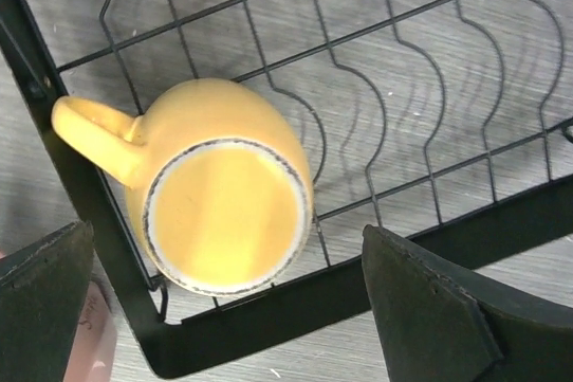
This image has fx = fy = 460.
Q: quick check: the dish rack located at [505, 215] to the left of gripper?
A: no
Q: Hey, if the robot just pushed the gripper straight forward, would it end up within 0.009m of the yellow mug located at [206, 160]?
A: no
Q: which direction in depth does the dish rack located at [505, 215] travel to get to the yellow mug located at [206, 160]: farther from the camera or closer to it?
A: closer
